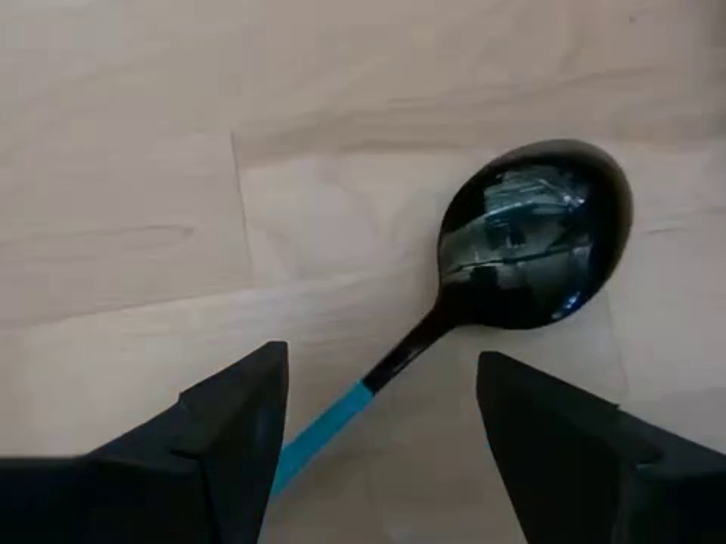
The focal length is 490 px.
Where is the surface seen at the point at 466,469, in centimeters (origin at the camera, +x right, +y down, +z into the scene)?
(2.6, 5.1, 12.6)

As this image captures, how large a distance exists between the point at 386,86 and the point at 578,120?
55 millimetres

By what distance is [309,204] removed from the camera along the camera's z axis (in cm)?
13.7

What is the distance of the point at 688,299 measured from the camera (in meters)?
0.132

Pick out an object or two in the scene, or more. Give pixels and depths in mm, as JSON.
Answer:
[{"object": "spoon", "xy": [537, 234], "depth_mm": 119}]

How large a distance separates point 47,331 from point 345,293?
0.275ft

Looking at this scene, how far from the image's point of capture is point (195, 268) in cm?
13.5

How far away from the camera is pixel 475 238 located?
0.121 m

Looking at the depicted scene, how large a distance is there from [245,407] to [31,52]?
0.142 metres

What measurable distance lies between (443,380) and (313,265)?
0.152 feet

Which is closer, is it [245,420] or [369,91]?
[245,420]

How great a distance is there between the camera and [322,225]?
0.136 meters

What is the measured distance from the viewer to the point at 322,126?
0.141 meters

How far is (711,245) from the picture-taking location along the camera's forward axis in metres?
0.134

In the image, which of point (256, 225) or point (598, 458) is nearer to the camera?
point (598, 458)

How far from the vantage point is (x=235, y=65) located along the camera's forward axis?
144mm

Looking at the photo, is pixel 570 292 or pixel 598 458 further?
pixel 570 292

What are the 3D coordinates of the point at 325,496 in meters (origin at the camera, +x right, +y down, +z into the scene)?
(-0.010, 0.058, 0.125)
